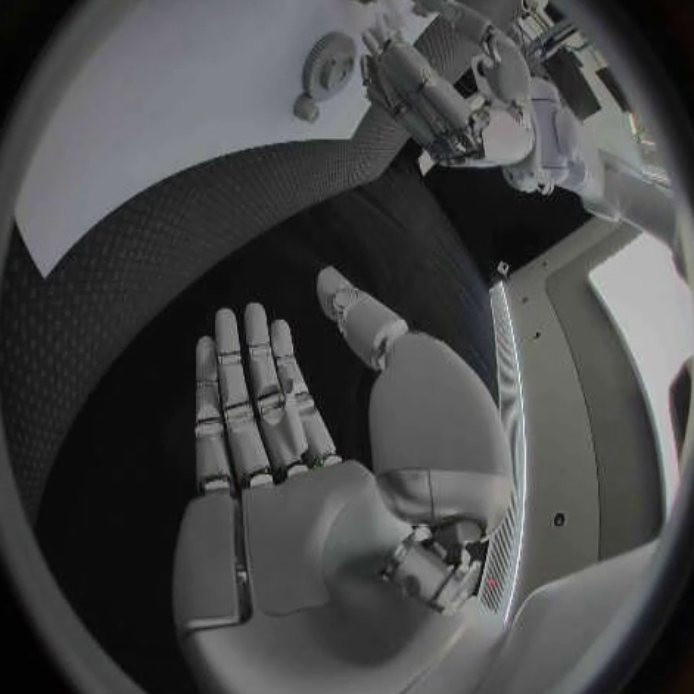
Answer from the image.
Please compare pixel [491, 386] and pixel [376, 170] and say which is nearer to the camera. Reply in plain English.
Answer: It's pixel [376, 170].
Measure how far pixel [494, 258] and pixel [212, 180] are from each other. Reply in plain English.
Answer: approx 3.024 metres
Which is nearer to us in this shot, pixel [212, 189] or pixel [285, 177]? Reply in plain English.
Answer: Pixel [212, 189] is nearer.
Checking: how far is pixel [212, 180] from my camera right now? Reply in plain English.
Answer: 0.128 metres, roughly.
What's the camera depth reading for pixel [494, 258]? Reply in plain English.
Answer: 2.137 metres from the camera.
What distance separates pixel [512, 329] from the camera? Reply in plain English.
Answer: That's 1.843 metres.
how far is pixel [285, 177] from pixel [376, 170] in real life
Reply in plain English.
Answer: Looks like 0.451 metres.
Say how far pixel [512, 329] is from pixel [491, 386]. Reply in plain English.
Answer: That's roughly 0.783 metres.
